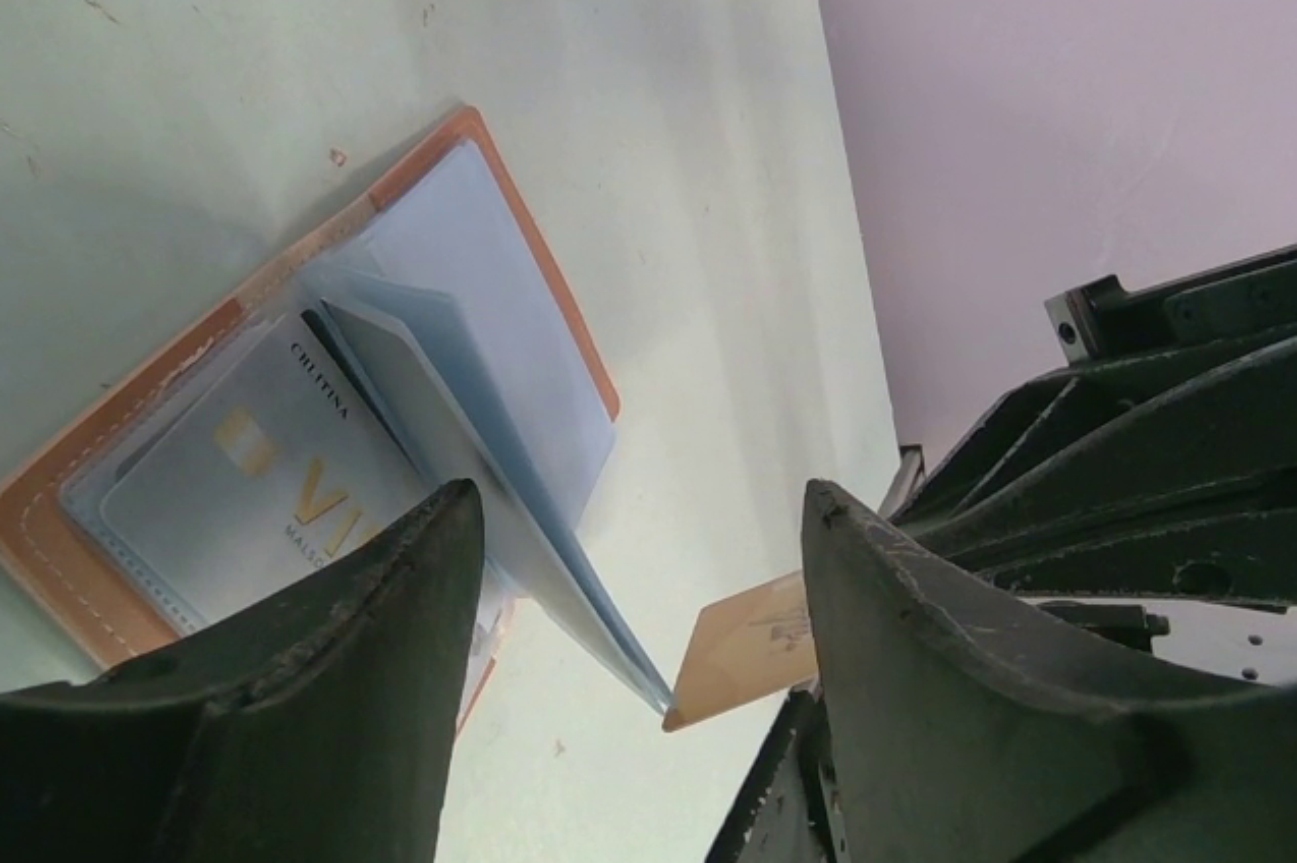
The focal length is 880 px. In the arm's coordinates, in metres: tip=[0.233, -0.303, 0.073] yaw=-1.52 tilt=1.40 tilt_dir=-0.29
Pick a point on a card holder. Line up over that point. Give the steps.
Card holder: at (66, 566)
Where the gripper would land: (343, 530)
Error right in the image ≈ -0.054 m
Error up in the image ≈ -0.013 m
Image right, in the arm's axes = (cos(yaw), sin(yaw)) = (cos(-1.52), sin(-1.52)) = (0.051, -0.999)
Image up, in the arm's axes = (-sin(yaw), cos(yaw)) = (0.999, 0.051)
Move = error right × image right + error up × image up = -0.054 × (0.051, -0.999) + (-0.013) × (0.999, 0.051) = (-0.016, 0.053) m
New position = tip + move = (0.233, -0.303) + (-0.016, 0.053) = (0.217, -0.250) m
Length of the move = √((-0.016)² + 0.053²) = 0.055 m
Lined up to begin with (within 0.02 m)? 0.055 ≥ 0.02, so no
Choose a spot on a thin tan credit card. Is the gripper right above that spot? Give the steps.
Thin tan credit card: at (750, 658)
Where the gripper would land: (343, 530)
Error right in the image ≈ 0.038 m
Error up in the image ≈ -0.026 m
Image right, in the arm's axes = (cos(yaw), sin(yaw)) = (cos(-1.52), sin(-1.52)) = (0.051, -0.999)
Image up, in the arm's axes = (-sin(yaw), cos(yaw)) = (0.999, 0.051)
Move = error right × image right + error up × image up = 0.038 × (0.051, -0.999) + (-0.026) × (0.999, 0.051) = (-0.024, -0.039) m
New position = tip + move = (0.233, -0.303) + (-0.024, -0.039) = (0.209, -0.342) m
Length of the move = √((-0.024)² + (-0.039)²) = 0.046 m
Lined up (within 0.02 m)? 0.046 ≥ 0.02, so no
